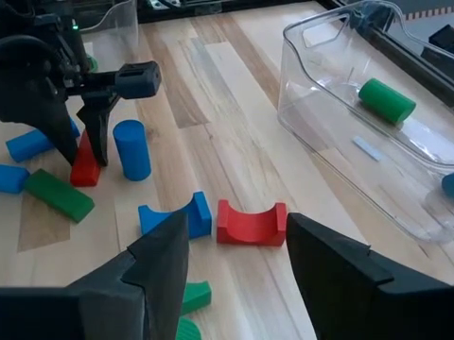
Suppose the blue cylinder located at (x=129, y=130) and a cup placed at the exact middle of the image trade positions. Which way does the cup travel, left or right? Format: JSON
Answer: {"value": "left"}
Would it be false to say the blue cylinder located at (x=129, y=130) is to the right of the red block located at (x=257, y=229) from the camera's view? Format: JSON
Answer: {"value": "yes"}
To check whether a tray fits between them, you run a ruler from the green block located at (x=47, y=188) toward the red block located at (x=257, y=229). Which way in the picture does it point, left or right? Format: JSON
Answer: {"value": "right"}
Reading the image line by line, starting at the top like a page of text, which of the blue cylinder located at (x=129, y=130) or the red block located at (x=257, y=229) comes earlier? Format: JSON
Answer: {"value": "the blue cylinder"}
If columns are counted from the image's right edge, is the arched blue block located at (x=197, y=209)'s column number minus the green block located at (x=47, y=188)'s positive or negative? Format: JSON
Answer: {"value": "negative"}
